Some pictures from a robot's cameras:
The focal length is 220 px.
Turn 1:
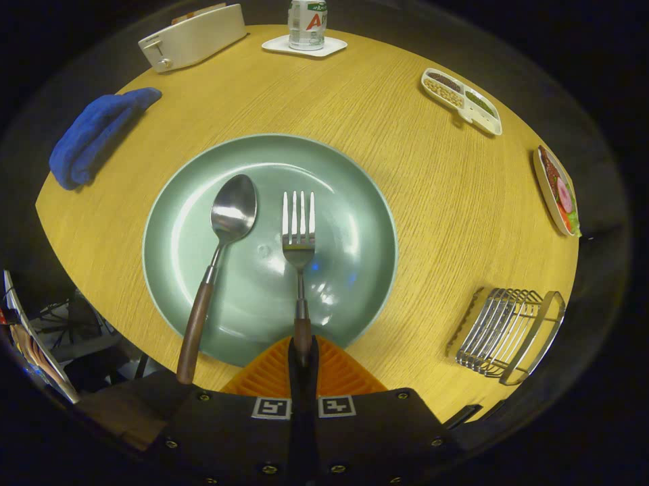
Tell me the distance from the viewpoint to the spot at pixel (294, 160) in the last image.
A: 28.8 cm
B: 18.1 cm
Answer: B
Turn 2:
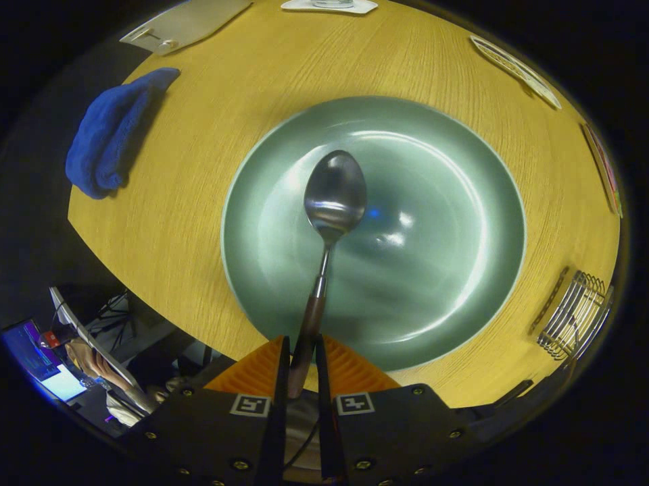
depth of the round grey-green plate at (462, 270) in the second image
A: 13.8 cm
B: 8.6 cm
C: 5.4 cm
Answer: A
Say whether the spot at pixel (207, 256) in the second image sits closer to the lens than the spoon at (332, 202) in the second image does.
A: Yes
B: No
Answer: B
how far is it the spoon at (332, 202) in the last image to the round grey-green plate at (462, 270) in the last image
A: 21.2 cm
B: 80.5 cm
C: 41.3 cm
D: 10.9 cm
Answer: D
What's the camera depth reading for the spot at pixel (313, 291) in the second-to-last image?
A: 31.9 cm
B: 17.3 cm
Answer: B
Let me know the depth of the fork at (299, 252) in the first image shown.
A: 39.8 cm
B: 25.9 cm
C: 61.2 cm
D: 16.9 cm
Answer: D
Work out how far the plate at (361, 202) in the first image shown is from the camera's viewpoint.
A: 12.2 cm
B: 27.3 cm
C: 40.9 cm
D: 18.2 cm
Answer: D
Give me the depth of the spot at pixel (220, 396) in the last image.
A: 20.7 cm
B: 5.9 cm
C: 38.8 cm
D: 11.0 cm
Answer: B
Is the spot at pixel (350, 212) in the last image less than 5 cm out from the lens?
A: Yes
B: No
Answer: B
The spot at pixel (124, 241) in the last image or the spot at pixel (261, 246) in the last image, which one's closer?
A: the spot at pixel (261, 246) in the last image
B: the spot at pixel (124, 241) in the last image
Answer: A
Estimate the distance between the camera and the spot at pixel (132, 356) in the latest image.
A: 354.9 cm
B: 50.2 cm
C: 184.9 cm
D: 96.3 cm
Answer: B
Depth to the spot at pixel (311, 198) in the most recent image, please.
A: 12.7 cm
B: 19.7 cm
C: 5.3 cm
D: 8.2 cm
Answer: A
